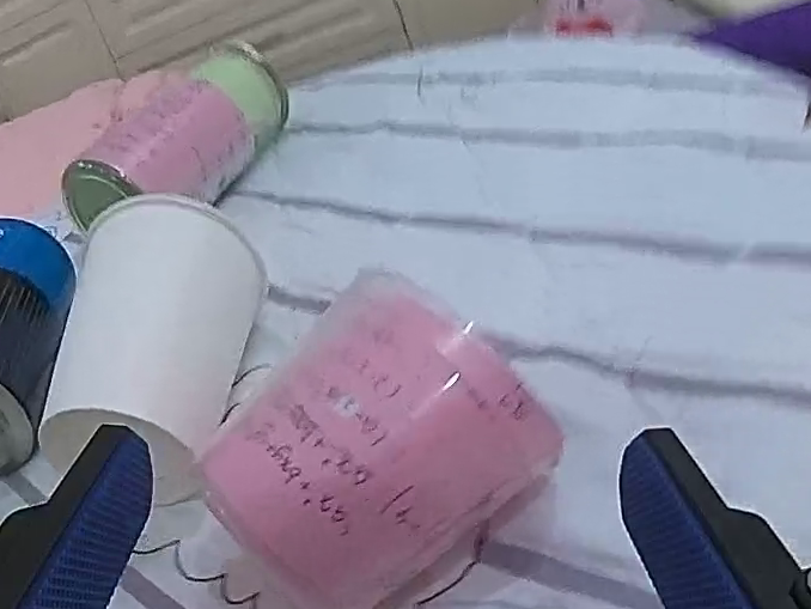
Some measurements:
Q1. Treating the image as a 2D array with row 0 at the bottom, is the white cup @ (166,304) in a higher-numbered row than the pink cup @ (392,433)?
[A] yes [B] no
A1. A

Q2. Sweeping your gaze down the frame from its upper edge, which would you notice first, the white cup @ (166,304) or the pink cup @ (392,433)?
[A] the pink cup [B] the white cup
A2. B

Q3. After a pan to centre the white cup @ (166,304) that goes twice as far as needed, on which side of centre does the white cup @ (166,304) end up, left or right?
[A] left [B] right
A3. B

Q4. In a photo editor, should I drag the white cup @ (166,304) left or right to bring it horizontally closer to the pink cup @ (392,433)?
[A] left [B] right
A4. B

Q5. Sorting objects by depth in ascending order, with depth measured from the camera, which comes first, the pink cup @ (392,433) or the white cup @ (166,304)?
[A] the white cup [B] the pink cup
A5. B

